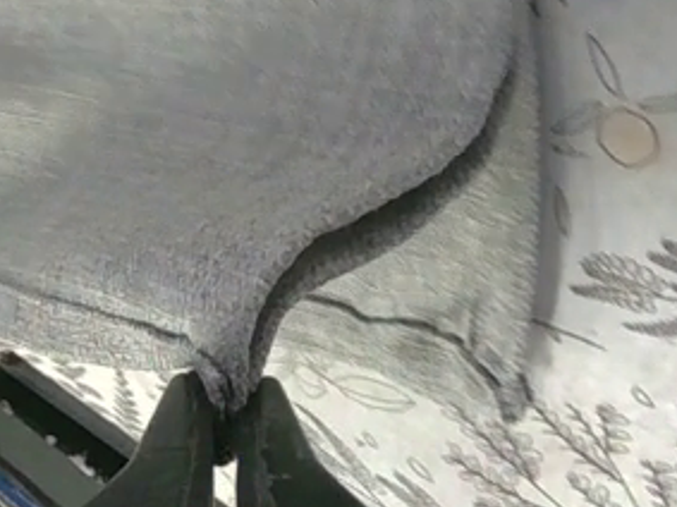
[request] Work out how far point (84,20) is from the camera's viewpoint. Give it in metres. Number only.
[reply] 0.205
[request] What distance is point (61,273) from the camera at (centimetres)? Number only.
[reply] 18.3
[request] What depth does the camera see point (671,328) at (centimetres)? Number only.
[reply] 16.7
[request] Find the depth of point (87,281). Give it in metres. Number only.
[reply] 0.178
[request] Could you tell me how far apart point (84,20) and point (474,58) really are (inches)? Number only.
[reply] 3.5
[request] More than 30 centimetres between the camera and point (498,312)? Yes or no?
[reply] No.
